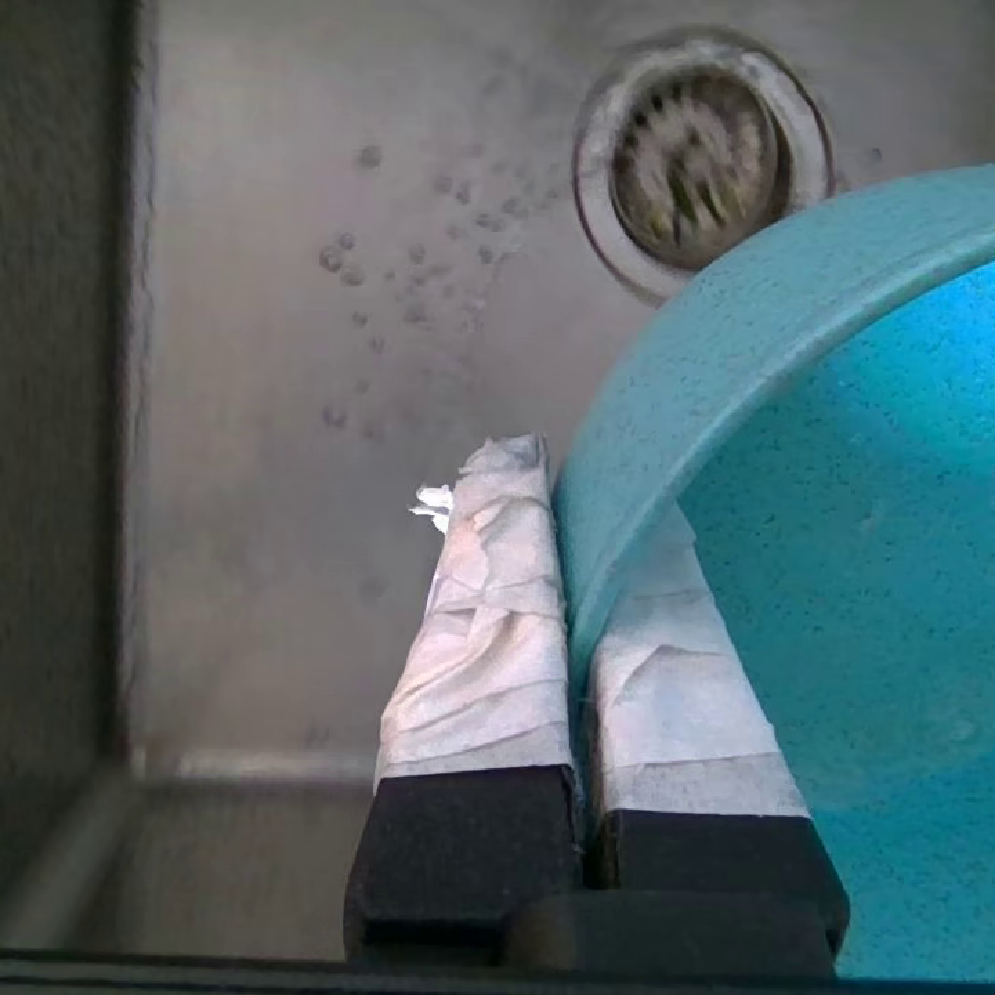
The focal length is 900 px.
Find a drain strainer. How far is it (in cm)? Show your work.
Location: (704, 147)
Edge pixels: (582, 217), (797, 81)
Apparent span = √((797 − 582)² + (217 − 81)²) = 254 px
True span ≈ 11.4 cm
Distance = focal length × true span ÷ apparent span = 900 × 11.4 ÷ 254 = 40.4 cm
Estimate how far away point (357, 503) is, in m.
0.381
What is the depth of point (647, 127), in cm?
38.4
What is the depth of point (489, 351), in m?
0.384
